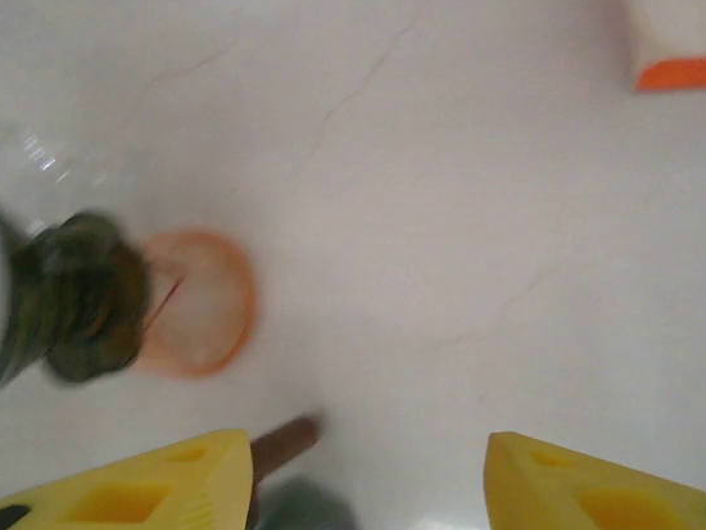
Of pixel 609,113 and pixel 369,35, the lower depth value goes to pixel 609,113.
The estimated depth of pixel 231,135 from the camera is 36.0cm.
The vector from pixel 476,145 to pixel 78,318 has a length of 23.4cm.
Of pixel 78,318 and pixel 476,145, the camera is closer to pixel 78,318.
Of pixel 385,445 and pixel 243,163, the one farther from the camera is pixel 243,163.
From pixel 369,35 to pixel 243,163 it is 12.0cm.
